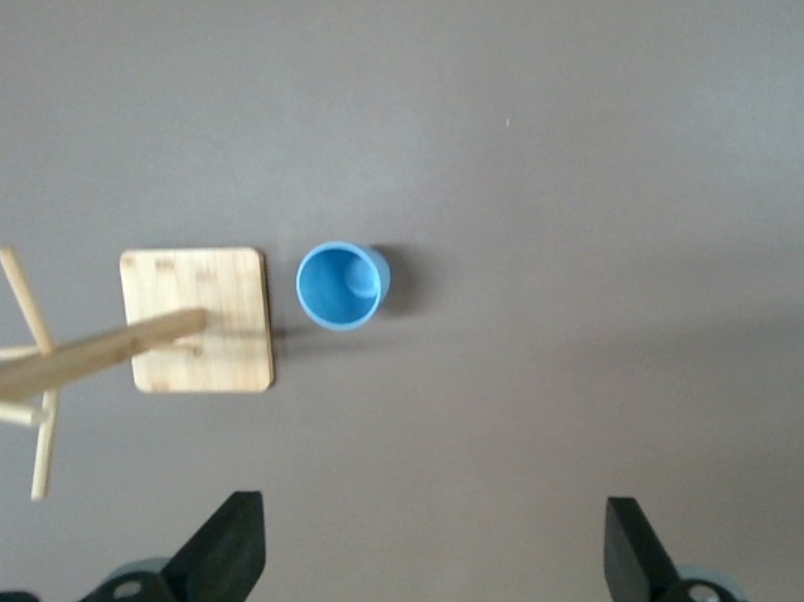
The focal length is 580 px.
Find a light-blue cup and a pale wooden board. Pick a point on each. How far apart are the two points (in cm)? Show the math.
Light-blue cup: at (342, 277), depth ≈ 61.7 cm
Pale wooden board: at (162, 280), depth ≈ 63.5 cm
Gap in the image plane ≈ 20.3 cm
Depth gap = 63.5 - 61.7 = 1.8 cm
Straight-line distance = √(gap in the image plane² + depth gap²) = √(20.3² + 1.8²) = 20.4 cm
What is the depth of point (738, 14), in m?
0.568
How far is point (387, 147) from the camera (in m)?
0.609
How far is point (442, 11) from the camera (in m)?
0.582
